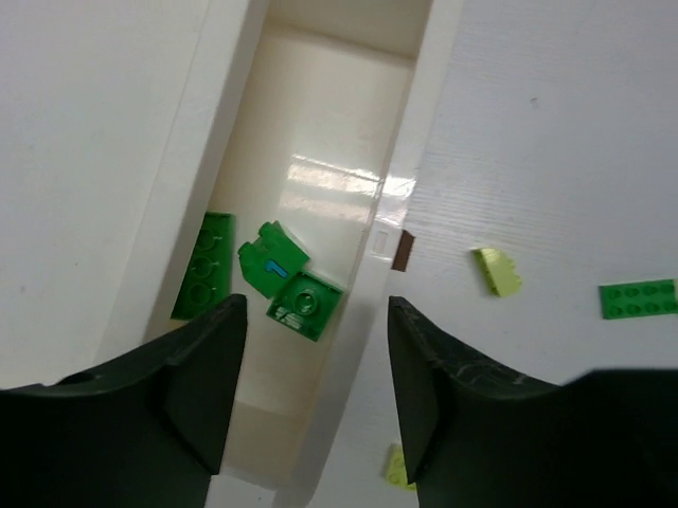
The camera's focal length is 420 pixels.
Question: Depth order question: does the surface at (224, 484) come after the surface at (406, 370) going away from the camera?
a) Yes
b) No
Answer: a

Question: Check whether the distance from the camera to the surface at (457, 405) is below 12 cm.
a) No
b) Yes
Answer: b

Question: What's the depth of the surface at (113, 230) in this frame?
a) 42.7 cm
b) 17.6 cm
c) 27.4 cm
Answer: b

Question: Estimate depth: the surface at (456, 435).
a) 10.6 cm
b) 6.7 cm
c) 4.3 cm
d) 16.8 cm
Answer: b

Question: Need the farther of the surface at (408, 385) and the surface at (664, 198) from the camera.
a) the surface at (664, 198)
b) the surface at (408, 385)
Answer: a

